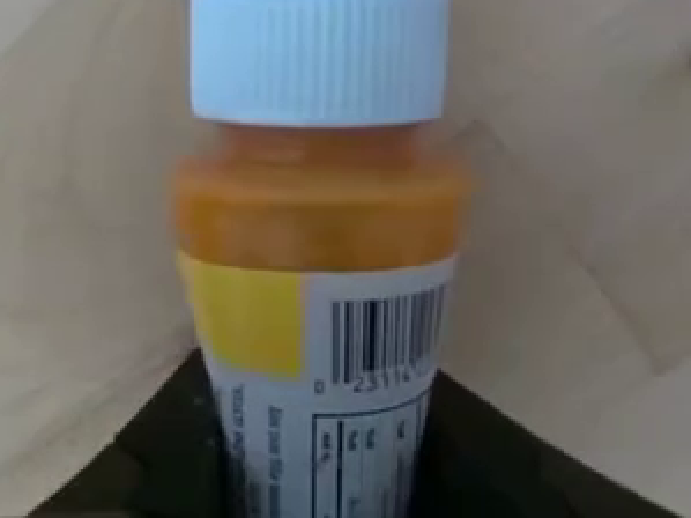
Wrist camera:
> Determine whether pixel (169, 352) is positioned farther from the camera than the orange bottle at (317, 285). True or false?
true
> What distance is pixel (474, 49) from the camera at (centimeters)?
From the viewpoint of this photo, pixel (474, 49) is 9.3 centimeters away.
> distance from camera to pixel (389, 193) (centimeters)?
Seen from the camera, pixel (389, 193) lies at a depth of 6.7 centimeters.
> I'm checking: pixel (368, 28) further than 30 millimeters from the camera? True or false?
true
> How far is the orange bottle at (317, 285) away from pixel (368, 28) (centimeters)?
Pixel (368, 28) lies at a distance from the orange bottle at (317, 285) of about 2.2 centimeters.
